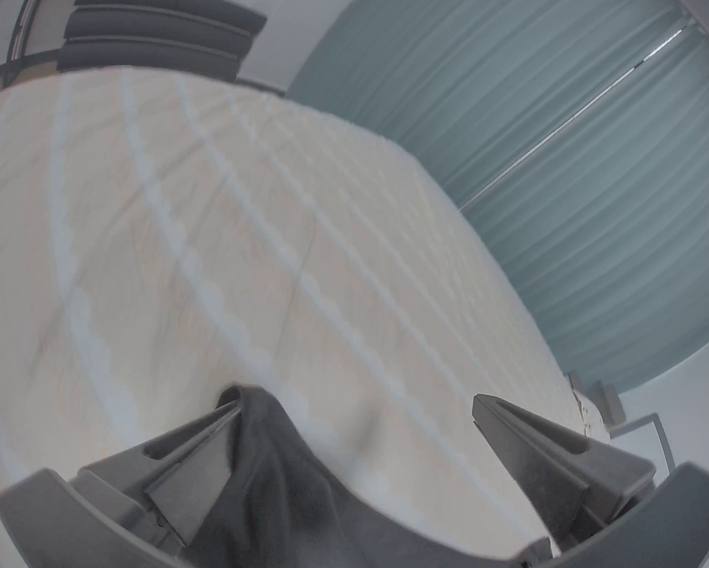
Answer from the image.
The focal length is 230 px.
What's the camera's distance to the surface at (266, 81)? Measure in cm. Answer: 142.1
does the surface at (313, 448) exceed 5.6 cm in distance from the camera Answer: yes
Say the depth of the surface at (457, 292). Measure in cm. Answer: 39.1
The surface at (513, 233) closer than the surface at (448, 200)? Answer: no
What depth does the camera see the surface at (447, 483) at? Measure in cm. Answer: 15.5
I need to know: is the surface at (430, 131) over 73 cm from the camera? Answer: yes
Distance between the surface at (447, 483) and the surface at (457, 292) please
Measure in cm. Answer: 30.5
